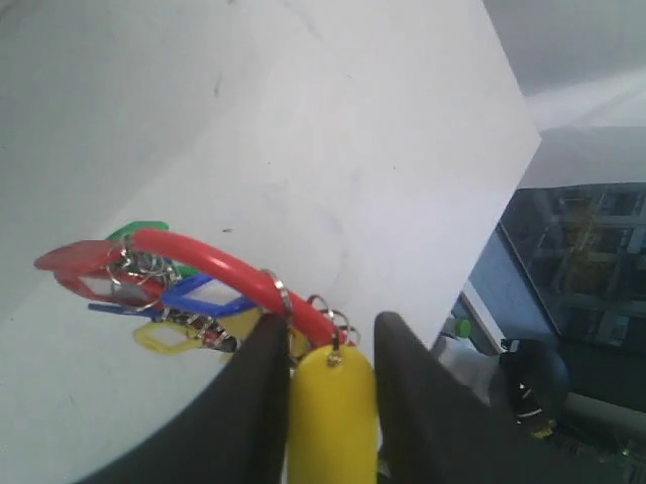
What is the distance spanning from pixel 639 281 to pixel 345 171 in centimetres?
223.8

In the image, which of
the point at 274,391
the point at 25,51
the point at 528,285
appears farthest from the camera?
the point at 528,285

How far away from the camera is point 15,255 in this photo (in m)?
0.291

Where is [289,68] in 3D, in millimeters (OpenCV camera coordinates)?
(-28, -130, 428)

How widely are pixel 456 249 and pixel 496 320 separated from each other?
151.1 centimetres

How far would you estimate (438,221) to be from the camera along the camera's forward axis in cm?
55.6

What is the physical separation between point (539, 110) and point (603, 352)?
1.828 meters

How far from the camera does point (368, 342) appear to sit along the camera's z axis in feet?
1.567

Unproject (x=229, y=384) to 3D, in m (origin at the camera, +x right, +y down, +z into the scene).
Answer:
(-0.016, 0.028, 0.086)

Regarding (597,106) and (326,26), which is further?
(597,106)

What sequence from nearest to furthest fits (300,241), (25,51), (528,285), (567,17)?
(25,51)
(300,241)
(567,17)
(528,285)

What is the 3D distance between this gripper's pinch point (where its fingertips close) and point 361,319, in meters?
0.359

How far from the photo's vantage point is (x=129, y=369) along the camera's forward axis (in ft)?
1.090

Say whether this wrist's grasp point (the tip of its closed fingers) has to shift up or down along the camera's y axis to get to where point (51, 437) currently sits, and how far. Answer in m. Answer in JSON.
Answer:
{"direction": "down", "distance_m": 0.097}

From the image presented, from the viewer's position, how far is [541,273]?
85.89 inches

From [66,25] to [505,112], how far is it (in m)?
0.526

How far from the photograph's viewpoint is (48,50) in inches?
12.14

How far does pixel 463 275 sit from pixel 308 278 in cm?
23.5

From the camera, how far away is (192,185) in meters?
0.366

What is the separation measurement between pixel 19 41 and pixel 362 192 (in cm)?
29.5

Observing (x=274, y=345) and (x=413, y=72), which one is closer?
(x=274, y=345)

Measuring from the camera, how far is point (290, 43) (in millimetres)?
430

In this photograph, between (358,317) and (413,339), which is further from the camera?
(358,317)

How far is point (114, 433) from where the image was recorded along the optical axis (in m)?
0.324

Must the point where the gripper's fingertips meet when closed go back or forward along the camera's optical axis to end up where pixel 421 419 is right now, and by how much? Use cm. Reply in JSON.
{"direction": "back", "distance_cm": 4.6}

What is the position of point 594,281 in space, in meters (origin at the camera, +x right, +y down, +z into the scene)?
(1.253, 0.286, 2.315)

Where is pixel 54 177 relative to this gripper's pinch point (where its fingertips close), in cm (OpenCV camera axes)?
(-16.5, -5.9, 18.7)
